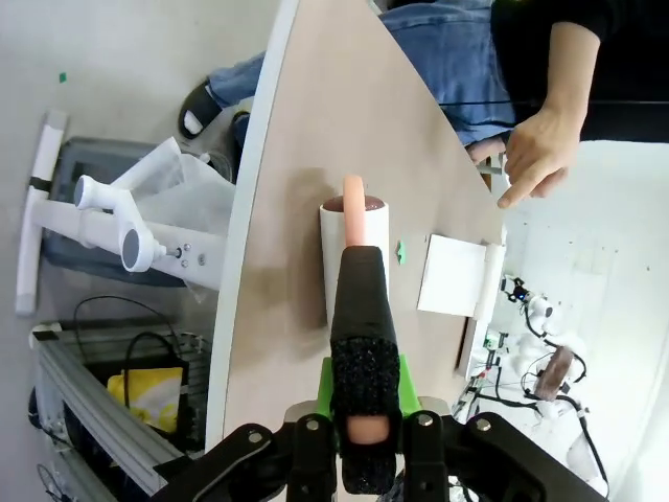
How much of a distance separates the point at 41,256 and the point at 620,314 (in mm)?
4254

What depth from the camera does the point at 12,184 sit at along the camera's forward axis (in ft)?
2.128

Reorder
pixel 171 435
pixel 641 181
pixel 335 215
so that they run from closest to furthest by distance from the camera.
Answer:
pixel 335 215, pixel 171 435, pixel 641 181

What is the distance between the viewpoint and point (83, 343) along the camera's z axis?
0.793 metres

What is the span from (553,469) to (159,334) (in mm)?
1101

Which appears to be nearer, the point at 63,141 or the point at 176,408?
the point at 63,141

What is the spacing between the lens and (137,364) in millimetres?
882

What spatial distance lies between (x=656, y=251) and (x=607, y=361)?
1.215 m

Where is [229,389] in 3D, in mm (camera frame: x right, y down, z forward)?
(-62, 78, 209)

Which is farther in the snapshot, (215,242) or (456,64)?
(456,64)

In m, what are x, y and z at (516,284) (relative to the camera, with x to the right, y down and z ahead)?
(1.108, 0.170, 2.109)

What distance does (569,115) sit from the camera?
1.202ft

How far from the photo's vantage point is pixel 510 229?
11.801 ft

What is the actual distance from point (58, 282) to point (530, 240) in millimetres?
3820

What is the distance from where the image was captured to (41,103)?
0.666 m

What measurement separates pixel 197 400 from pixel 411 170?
94.2cm

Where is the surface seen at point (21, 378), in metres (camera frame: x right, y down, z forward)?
(-0.808, 0.313, 0.702)

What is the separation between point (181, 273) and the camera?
1.160ft

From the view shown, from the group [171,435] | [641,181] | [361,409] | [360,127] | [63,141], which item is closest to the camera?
[361,409]

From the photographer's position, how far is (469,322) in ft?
2.858

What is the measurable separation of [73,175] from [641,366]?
444.5 cm

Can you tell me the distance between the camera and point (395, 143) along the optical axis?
0.351 metres
